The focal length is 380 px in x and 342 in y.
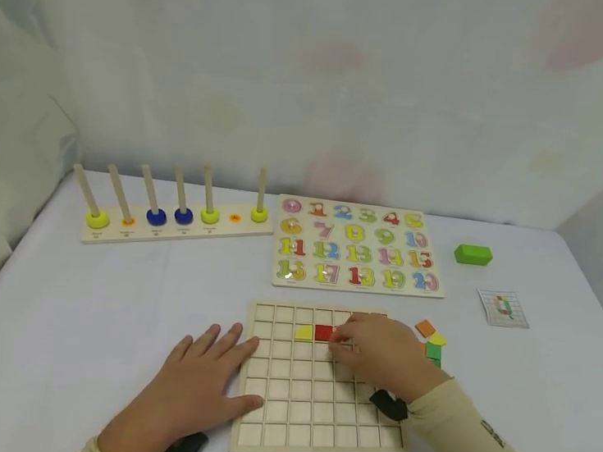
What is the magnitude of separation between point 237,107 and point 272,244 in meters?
0.259

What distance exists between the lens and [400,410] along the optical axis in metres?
0.457

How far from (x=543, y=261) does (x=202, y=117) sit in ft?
2.386

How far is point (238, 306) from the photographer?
582mm

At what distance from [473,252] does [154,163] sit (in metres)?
0.647

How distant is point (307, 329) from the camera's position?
572mm

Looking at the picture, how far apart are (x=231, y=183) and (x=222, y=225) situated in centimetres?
15.9

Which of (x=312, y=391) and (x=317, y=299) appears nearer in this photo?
(x=312, y=391)

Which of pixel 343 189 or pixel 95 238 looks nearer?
pixel 95 238

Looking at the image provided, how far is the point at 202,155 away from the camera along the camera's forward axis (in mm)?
756

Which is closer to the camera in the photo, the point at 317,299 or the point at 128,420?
the point at 128,420

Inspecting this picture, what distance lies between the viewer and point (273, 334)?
56.1 centimetres

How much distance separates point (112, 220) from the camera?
2.185 ft

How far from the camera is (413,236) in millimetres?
747

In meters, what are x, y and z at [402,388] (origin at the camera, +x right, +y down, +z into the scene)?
(0.114, 0.205, 0.422)

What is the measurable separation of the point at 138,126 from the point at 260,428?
0.576 metres

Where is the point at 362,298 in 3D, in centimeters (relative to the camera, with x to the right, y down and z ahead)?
(10.2, 13.4, 63.1)

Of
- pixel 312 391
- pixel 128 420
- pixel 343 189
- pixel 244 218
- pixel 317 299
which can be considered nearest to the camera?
pixel 128 420

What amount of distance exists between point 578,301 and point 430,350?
350 millimetres

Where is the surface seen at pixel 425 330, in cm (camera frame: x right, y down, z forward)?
(20.1, 18.7, 60.1)

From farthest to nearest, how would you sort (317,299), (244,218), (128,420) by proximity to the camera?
(244,218), (317,299), (128,420)

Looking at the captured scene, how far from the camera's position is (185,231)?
2.185 ft

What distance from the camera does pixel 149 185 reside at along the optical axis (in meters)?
0.598
